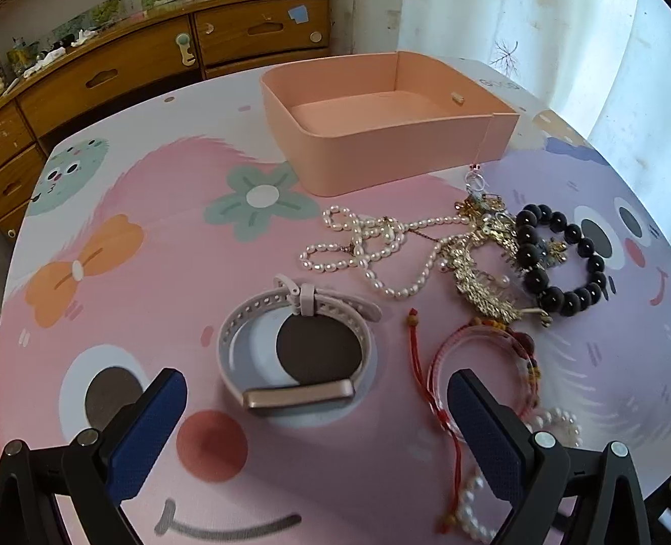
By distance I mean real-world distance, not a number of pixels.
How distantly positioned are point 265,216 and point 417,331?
0.358 feet

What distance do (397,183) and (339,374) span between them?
0.435 feet

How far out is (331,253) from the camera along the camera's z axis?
0.561ft

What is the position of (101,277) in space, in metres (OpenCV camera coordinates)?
(-0.146, 0.002, 0.155)

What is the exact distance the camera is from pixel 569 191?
22.4 cm

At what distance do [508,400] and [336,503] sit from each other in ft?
0.311

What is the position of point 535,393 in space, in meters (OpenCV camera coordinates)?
(0.106, 0.062, 0.130)

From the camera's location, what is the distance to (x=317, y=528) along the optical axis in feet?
0.320

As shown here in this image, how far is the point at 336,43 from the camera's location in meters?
0.658

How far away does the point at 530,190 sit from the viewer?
0.216m

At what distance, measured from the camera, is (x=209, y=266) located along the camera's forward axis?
0.163m

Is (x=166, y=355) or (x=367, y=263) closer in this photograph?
(x=166, y=355)

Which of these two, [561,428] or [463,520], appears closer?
[463,520]

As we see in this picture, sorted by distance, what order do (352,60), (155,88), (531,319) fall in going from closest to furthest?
(531,319)
(352,60)
(155,88)

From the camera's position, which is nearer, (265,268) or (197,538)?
(197,538)

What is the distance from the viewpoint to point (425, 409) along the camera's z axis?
128 millimetres

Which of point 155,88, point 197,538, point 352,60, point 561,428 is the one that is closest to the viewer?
point 197,538

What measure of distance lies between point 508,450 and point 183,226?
197mm

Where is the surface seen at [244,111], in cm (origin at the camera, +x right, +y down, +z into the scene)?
(-8.2, -15.2, 25.4)

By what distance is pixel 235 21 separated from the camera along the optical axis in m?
0.523

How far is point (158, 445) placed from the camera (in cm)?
7.6

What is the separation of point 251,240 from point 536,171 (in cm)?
25.2

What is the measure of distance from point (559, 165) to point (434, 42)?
346 millimetres
